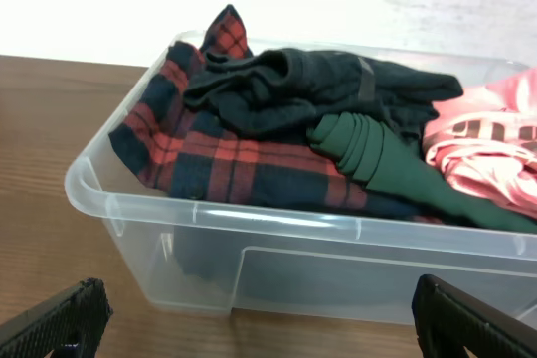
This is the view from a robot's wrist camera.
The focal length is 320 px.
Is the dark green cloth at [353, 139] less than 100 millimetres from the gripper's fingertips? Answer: No
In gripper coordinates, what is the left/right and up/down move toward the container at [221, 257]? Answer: 19 millimetres left; 57 millimetres down
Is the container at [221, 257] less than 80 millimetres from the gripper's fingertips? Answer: No
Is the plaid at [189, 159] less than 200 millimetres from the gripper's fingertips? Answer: Yes
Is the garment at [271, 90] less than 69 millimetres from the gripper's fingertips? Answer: No
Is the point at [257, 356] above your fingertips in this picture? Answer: No
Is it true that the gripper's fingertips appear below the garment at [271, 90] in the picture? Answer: Yes
